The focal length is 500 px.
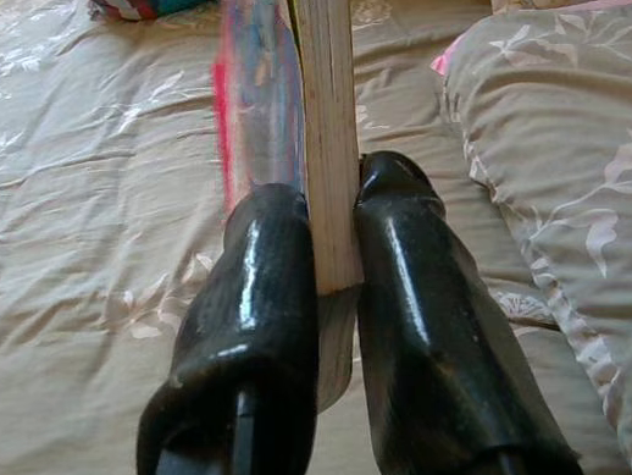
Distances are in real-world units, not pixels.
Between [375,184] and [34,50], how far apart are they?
96.1 cm

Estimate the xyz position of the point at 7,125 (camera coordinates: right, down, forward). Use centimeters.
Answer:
(-45.5, -16.6, 71.1)

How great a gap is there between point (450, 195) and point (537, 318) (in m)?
0.163

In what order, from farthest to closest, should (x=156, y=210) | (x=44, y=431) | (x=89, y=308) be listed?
(x=156, y=210), (x=89, y=308), (x=44, y=431)

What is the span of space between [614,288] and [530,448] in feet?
0.973

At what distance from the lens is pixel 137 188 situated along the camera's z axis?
0.591 meters

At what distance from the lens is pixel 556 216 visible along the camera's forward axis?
0.373 m

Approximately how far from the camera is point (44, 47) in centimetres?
84.1

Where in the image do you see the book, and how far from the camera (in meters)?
(316, 104), 0.079 meters

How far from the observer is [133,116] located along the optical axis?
0.685 meters

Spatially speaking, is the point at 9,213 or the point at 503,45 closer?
the point at 503,45

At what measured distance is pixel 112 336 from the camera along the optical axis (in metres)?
0.458

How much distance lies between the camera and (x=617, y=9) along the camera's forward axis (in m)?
0.502

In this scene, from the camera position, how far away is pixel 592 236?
0.344m

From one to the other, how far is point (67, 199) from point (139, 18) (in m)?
0.411

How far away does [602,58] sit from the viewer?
1.462 ft

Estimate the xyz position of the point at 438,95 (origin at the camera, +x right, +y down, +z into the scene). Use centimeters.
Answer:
(15.2, -17.7, 61.0)

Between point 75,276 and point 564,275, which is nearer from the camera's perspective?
point 564,275
